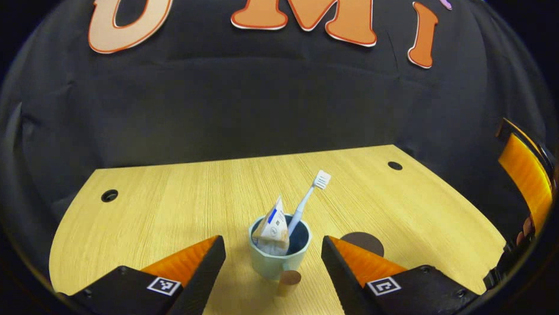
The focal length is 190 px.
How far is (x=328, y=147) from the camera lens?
21.50 inches

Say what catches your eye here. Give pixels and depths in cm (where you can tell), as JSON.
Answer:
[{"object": "toothpaste tube", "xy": [272, 226]}, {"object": "wooden desktop", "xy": [174, 211], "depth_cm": 33.0}, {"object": "white toothbrush", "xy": [308, 194]}, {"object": "dark round coaster", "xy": [363, 242], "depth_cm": 29.5}, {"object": "small brown handle", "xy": [289, 280]}, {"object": "pale green cup", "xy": [278, 259], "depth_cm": 18.5}]

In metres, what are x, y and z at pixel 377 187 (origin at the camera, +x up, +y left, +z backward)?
(-0.088, -0.253, -0.441)

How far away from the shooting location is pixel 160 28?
236 millimetres

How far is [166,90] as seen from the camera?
325 mm

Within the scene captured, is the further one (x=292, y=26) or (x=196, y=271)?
(x=292, y=26)

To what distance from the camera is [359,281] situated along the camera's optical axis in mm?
81

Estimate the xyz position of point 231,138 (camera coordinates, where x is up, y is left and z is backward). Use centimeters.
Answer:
(5.3, 11.6, -44.6)

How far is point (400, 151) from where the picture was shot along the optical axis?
0.63 meters

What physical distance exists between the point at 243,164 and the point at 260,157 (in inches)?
2.32

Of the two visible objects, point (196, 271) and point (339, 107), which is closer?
point (196, 271)

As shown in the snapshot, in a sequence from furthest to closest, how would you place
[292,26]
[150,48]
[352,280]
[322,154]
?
[322,154] > [292,26] > [150,48] > [352,280]

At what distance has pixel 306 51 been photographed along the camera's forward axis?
1.173ft

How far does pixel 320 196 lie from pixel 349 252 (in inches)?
11.58

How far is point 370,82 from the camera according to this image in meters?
0.44

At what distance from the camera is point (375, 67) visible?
1.364 ft

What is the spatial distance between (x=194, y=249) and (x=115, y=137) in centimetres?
43.9

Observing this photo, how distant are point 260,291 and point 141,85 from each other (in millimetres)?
482
